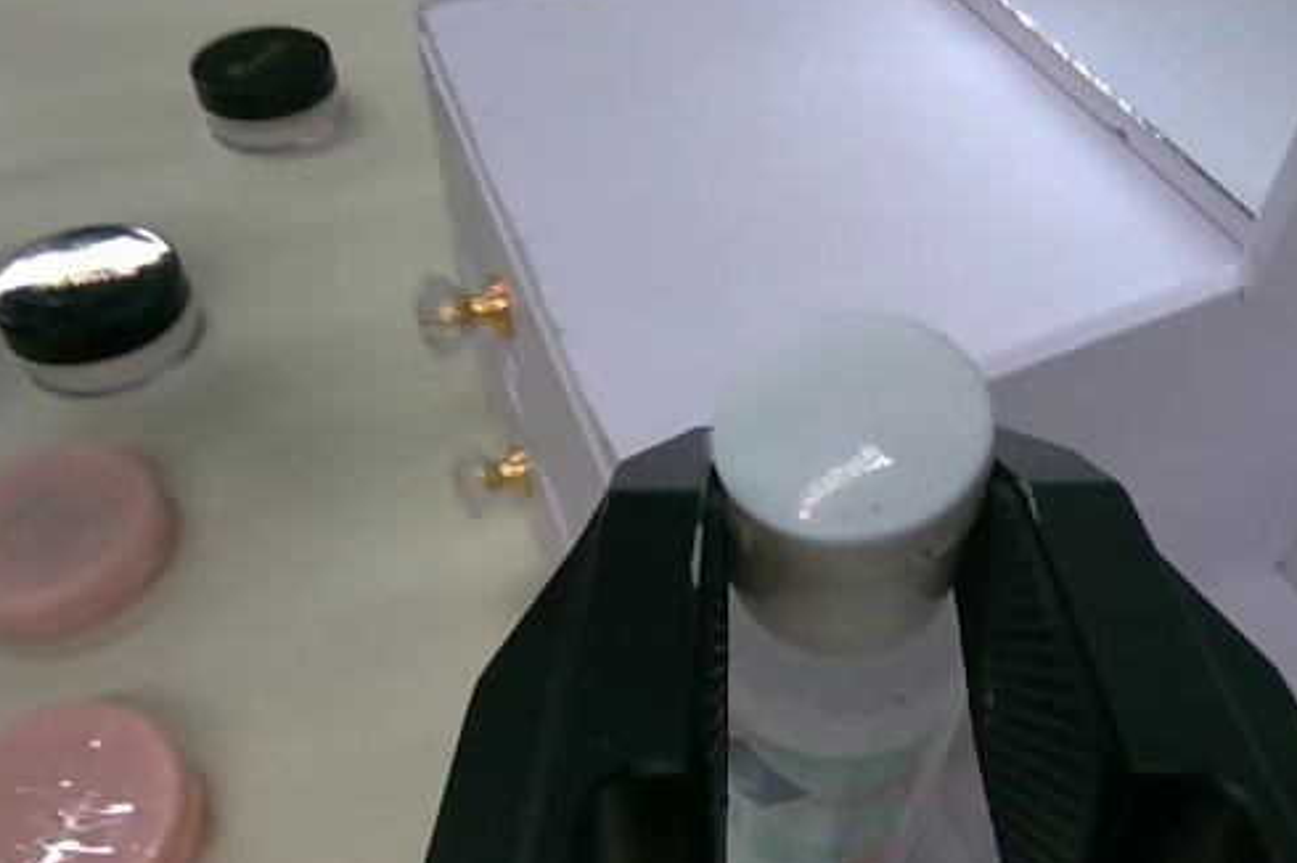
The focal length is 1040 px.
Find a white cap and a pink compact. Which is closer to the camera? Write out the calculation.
White cap: pixel (856, 432), depth ≈ 8.4 cm
Pink compact: pixel (51, 843), depth ≈ 21.0 cm
Depths: 8.4 < 21.0
Answer: white cap
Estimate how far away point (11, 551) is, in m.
0.26
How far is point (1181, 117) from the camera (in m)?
0.20
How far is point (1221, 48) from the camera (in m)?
0.23
